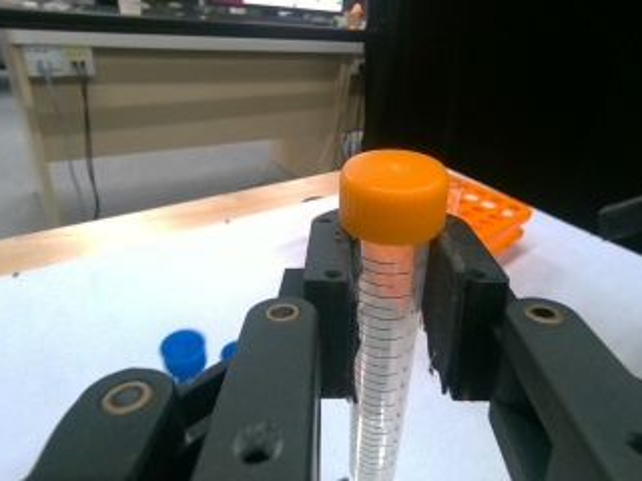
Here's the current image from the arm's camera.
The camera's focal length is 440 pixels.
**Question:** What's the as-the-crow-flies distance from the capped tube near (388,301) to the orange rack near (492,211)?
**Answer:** 42.1 cm.

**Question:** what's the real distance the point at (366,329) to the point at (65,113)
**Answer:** 156.9 cm.

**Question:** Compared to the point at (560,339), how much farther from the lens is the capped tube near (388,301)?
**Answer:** 3.2 cm.

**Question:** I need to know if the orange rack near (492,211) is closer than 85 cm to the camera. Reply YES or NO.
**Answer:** YES.

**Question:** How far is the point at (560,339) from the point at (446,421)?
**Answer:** 25.4 cm.

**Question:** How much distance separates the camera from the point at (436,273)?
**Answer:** 9.3 cm.

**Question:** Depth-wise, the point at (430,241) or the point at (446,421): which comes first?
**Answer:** The point at (430,241).

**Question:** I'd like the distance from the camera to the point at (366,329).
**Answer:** 10.1 cm.

